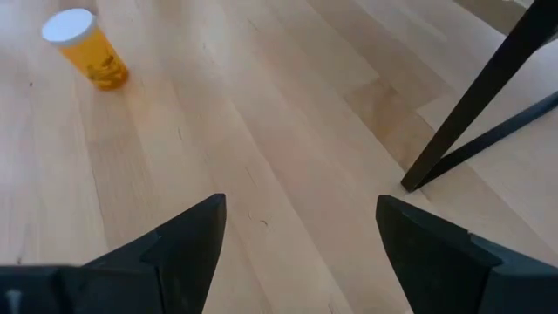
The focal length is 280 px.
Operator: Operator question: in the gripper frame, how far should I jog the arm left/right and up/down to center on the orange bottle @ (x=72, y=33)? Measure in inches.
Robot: The gripper should go 7.3 in to the left and 2.8 in up.
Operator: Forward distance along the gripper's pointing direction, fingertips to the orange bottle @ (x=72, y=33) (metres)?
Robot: About 0.165 m.
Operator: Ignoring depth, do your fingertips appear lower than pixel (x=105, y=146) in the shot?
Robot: Yes.
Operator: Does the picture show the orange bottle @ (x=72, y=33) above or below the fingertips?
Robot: The orange bottle @ (x=72, y=33) appears above the fingertips in the picture.
